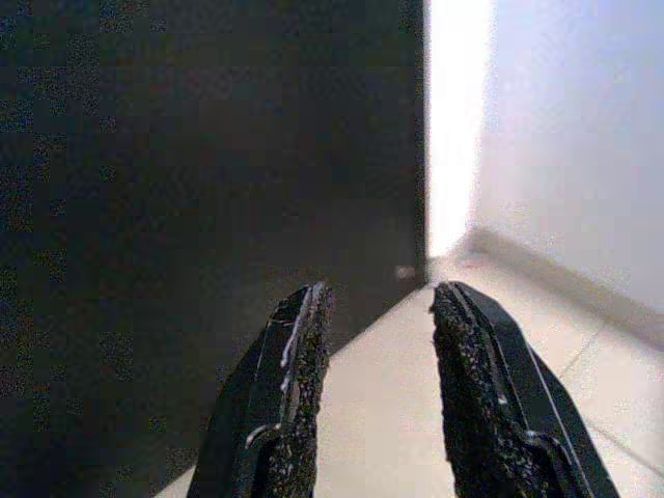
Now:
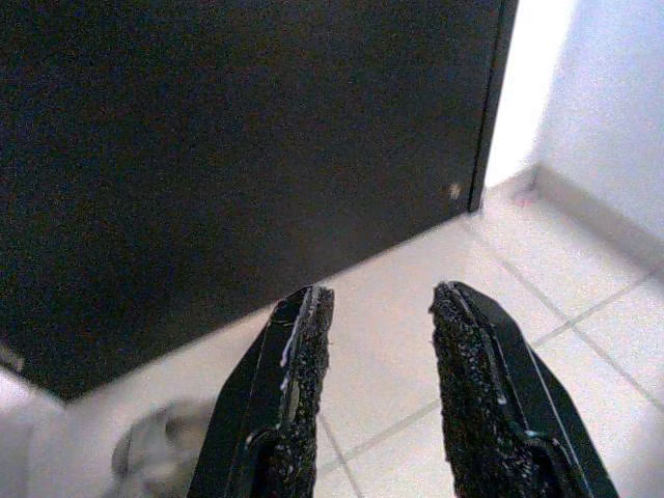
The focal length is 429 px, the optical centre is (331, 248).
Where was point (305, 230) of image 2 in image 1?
hidden
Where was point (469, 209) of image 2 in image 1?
[417, 285]
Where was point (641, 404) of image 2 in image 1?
[635, 477]
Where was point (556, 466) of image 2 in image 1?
on the gripper
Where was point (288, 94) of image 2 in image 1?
[210, 227]
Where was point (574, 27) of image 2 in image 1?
[486, 103]
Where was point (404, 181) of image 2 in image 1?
[349, 275]
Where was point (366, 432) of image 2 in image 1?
out of view
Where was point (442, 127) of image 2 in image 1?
[379, 217]
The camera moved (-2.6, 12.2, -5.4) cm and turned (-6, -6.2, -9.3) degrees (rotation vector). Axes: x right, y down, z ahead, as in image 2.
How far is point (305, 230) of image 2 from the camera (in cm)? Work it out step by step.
Same point in image 1: hidden, so can't triangulate
Depth by eye ≈ 87.9 cm
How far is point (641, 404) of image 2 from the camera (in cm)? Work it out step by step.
Same point in image 1: (635, 477)
Lens distortion: small
Without the rotation = (635, 477) rotated by (6, 6.2, 9.3) degrees = (650, 488)
Shift in y = 488 - 404 = 84 px
Pixels from centre = 488 - 248 = 240 px
Depth = (focal length * move down - pixels from centre * move ahead) / shift = (429 * 12.2 - 240 * (-5.4)) / 84 = (5233.8 - (-1296)) / 84 = 6529.8 / 84 = 77.7 cm
